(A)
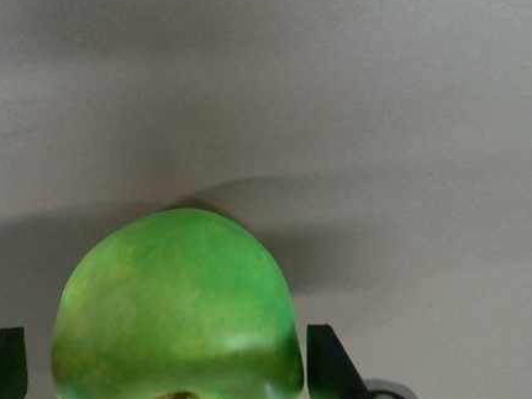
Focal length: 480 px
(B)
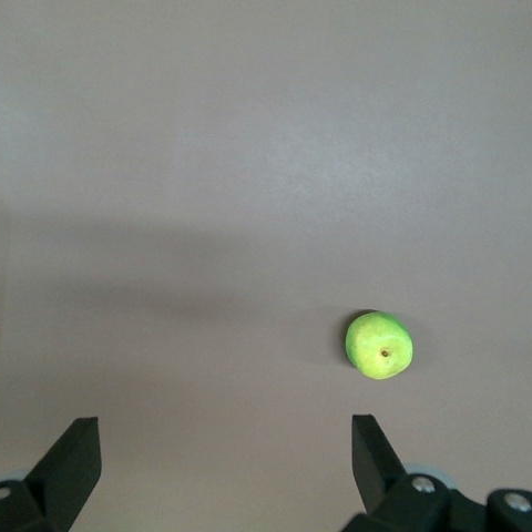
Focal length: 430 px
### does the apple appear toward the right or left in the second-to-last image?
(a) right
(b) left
b

